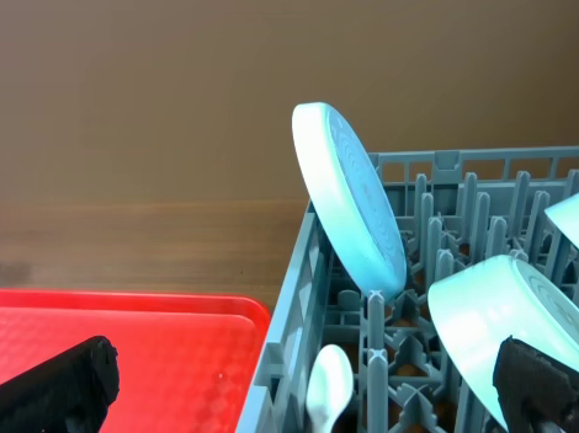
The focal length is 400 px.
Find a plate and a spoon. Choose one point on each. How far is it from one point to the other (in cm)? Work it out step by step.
Plate: pixel (345, 201), depth ≈ 26.6 cm
Spoon: pixel (328, 384), depth ≈ 25.8 cm
Offset in the image plane ≈ 12.0 cm
Depth offset = 26.6 − 25.8 = 0.8 cm
Total distance = √(offset in the image plane² + depth offset²) = √(12.0² + 0.8²) = 12.0 cm
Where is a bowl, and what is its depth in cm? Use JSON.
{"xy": [531, 322], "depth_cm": 18.7}
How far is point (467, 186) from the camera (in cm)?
42.5
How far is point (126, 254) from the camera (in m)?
0.530
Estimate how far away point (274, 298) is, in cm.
41.5
